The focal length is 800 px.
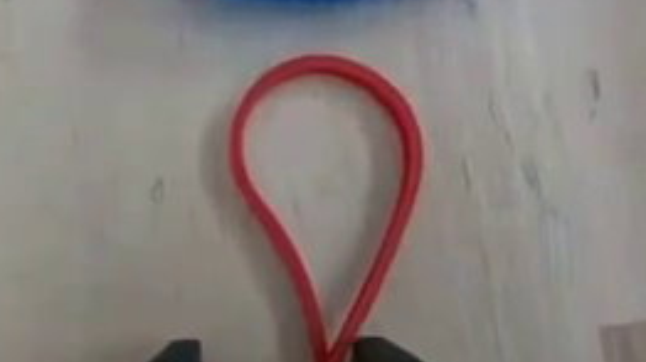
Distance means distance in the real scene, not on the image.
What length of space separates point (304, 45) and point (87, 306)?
1.89 inches

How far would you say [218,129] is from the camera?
0.114 m

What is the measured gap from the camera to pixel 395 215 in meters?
0.114

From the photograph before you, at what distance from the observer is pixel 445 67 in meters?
0.121

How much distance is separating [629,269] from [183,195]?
64 millimetres

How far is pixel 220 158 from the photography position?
0.371 feet

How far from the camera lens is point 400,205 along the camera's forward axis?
4.50 inches

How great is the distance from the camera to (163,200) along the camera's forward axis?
0.364 ft

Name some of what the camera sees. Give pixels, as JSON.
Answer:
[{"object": "thin red rubber band", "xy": [326, 181]}]

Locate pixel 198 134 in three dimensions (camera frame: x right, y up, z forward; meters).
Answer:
(-0.018, 0.007, 0.113)

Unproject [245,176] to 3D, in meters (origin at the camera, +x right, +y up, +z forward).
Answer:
(-0.011, 0.001, 0.112)

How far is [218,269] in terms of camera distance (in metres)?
0.110

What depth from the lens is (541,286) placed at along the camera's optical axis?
0.386 ft

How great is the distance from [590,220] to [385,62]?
37 millimetres
